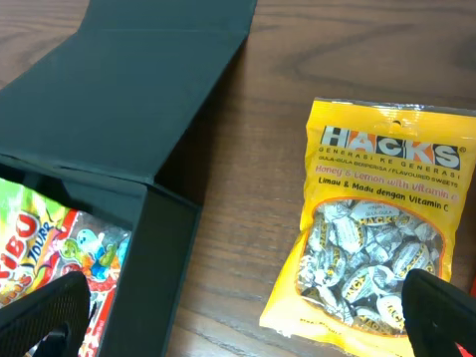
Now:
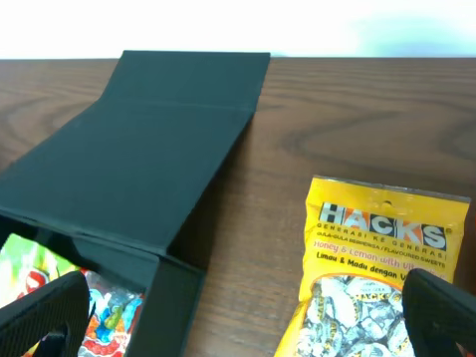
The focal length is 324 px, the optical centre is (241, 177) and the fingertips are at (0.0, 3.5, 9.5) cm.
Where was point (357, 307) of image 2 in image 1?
[362, 232]
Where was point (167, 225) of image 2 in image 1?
[154, 153]
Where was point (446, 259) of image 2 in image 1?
[459, 179]
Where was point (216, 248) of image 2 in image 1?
[212, 182]
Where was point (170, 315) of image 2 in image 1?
[165, 249]
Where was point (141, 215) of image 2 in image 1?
[126, 145]
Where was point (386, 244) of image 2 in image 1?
[394, 166]
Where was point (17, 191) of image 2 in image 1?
out of view
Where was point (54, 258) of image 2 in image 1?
[42, 201]
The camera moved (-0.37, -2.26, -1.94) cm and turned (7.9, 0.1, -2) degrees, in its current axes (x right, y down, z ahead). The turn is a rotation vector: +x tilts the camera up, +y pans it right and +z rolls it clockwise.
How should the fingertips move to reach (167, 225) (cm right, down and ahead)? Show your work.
In image 1: (154, 153)
Lens distortion: small
Corrected for the turn = (154, 153) rotated by (-7.9, -0.1, 2) degrees = (154, 195)
Disparity in y = 195 - 225 = -30 px
Pixels from centre = 195 - 177 = 18 px
Depth = (focal length · move down - pixels from centre · move ahead) / disparity = (324 · (-2.26) - 18 · (-1.94)) / (-30) = (-732.24 - (-34.92)) / (-30) = -697.32 / (-30) = 23.2 cm
Right of the camera = (x - centre x) · depth / focal length = (167 - 241) · 23.2 / 324 = -5.3 cm
Down from the camera = (y - centre y) · depth / focal length = (225 - 177) · 23.2 / 324 = 3.4 cm
Offset = (right, down, depth) - fingertips = (-5.3, 3.4, 23.2) - (0.0, 3.5, 9.5) = (-5.3, -0.1, 13.7) cm
Would closing now pinch that exact spot? no
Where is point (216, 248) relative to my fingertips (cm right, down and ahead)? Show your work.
In image 1: (212, 182)
Lens distortion: small
Corrected for the turn = (212, 182) rotated by (-7.9, -0.1, 2) degrees = (210, 226)
Disparity in y = 226 - 248 = -22 px
Pixels from centre = 226 - 177 = 49 px
Depth = (focal length · move down - pixels from centre · move ahead) / disparity = (324 · (-2.26) - 49 · (-1.94)) / (-22) = (-732.24 - (-95.06)) / (-22) = -637.18 / (-22) = 29.0 cm
Right of the camera = (x - centre x) · depth / focal length = (216 - 241) · 29.0 / 324 = -2.2 cm
Down from the camera = (y - centre y) · depth / focal length = (248 - 177) · 29.0 / 324 = 6.4 cm
Offset = (right, down, depth) - fingertips = (-2.2, 6.4, 29.0) - (0.0, 3.5, 9.5) = (-2.2, 2.9, 19.5) cm
Would closing now pinch that exact spot? no
